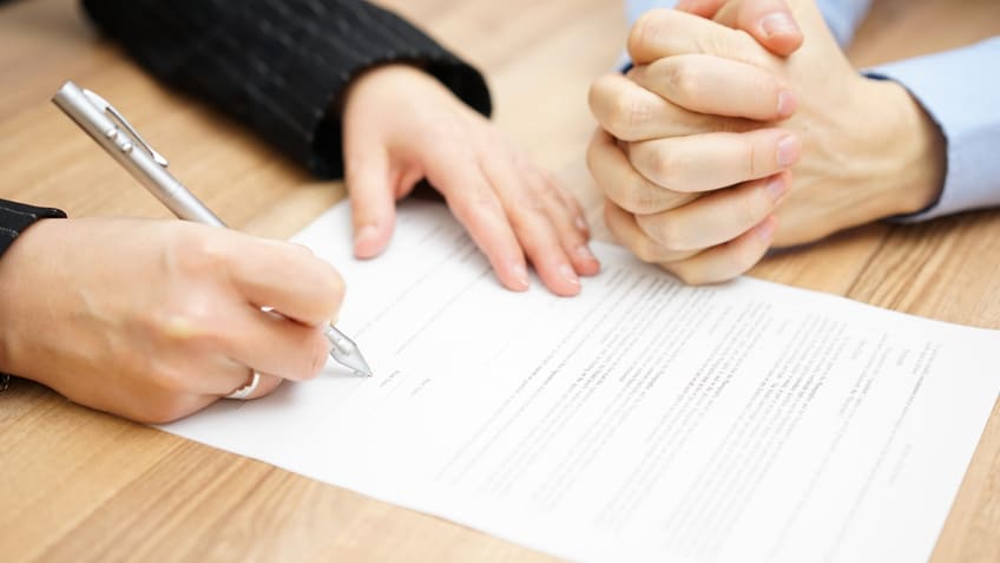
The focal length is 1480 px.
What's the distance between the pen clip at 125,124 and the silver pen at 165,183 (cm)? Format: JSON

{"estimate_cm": 2.2}

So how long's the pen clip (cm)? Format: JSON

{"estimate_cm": 3.5}

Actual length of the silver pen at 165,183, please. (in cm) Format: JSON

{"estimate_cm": 13.4}

